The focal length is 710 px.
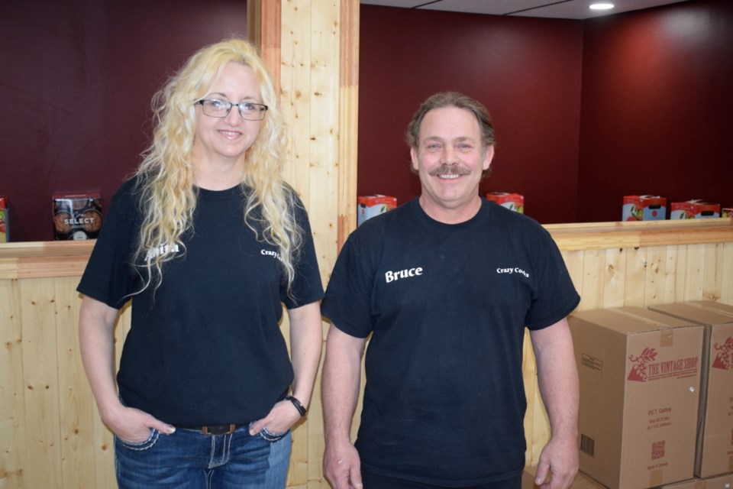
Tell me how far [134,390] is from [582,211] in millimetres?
4344

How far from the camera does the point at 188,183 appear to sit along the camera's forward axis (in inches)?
56.9

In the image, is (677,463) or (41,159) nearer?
(677,463)

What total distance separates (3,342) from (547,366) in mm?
1483

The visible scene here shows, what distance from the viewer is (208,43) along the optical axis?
4.05 meters

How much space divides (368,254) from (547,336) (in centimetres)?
49

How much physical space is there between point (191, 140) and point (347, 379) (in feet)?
2.15

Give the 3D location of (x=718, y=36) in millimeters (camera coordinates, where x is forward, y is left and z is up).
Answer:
(4047, -2009, 1189)

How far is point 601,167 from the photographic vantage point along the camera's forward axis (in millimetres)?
5027

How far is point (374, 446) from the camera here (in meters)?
1.61

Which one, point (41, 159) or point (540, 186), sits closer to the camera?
point (41, 159)

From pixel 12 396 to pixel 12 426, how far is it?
0.09 m

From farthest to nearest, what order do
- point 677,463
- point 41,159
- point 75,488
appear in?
1. point 41,159
2. point 677,463
3. point 75,488

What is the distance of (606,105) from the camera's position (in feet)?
16.3

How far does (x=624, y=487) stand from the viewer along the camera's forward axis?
244 cm

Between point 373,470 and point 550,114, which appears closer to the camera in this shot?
point 373,470

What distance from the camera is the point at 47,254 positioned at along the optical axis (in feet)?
6.69

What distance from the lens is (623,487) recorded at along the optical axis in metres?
2.44

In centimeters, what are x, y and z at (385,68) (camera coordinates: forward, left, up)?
(456, -13, 113)

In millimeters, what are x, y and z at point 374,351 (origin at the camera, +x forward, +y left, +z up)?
(1646, -19, -249)

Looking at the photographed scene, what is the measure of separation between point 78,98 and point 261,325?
114 inches

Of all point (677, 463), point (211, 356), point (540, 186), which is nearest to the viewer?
point (211, 356)

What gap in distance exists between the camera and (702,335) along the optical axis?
252 centimetres
